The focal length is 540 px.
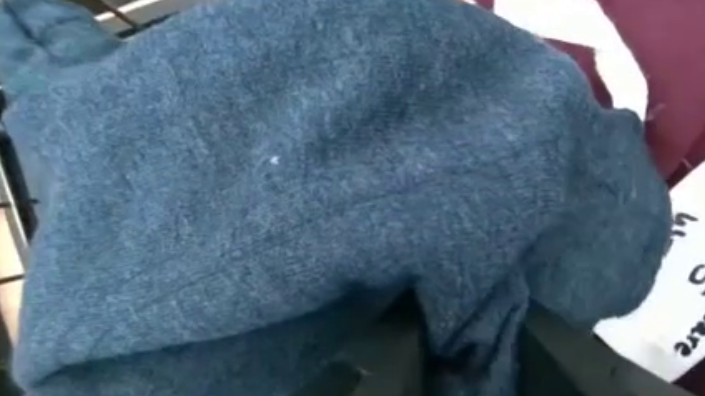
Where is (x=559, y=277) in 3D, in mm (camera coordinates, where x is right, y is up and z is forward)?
(35, -13, 87)

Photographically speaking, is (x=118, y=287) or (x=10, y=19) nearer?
(x=118, y=287)

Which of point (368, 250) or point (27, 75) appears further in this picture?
point (27, 75)

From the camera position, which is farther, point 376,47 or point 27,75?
point 27,75

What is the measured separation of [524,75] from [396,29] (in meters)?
0.024

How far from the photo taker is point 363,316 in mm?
90

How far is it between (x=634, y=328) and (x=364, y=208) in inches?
2.26

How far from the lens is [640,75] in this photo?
109 millimetres

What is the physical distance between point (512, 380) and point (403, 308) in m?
0.022

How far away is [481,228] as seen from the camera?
0.264 ft

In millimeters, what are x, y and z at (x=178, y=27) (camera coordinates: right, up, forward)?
(-28, 28, 93)

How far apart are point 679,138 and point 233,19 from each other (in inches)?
3.28

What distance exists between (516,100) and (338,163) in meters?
0.032

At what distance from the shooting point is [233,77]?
8.9cm

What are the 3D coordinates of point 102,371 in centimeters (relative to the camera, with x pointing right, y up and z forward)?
(-4.0, -2.8, 9.0)

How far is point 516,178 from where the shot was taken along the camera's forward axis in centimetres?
8.3

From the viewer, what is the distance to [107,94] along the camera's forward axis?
9.4 centimetres

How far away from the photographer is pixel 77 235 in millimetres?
92

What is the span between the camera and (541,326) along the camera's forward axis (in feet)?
0.271

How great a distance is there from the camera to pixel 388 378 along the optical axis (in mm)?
68
